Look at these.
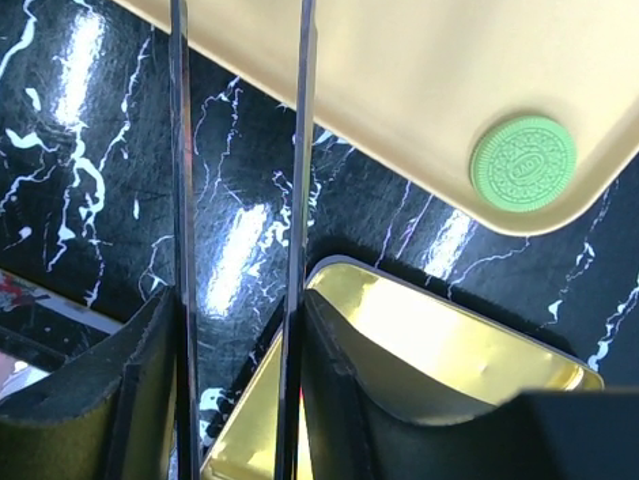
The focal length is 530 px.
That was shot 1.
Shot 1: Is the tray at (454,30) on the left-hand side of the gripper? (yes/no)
No
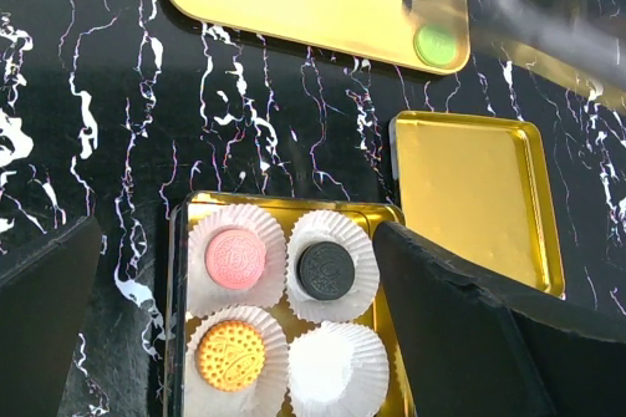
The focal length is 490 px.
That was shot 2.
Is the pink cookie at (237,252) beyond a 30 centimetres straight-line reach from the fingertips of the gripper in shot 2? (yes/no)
No
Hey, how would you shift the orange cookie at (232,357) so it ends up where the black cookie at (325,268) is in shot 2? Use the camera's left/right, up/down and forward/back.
7.2 centimetres right, 5.6 centimetres up and 3.8 centimetres forward
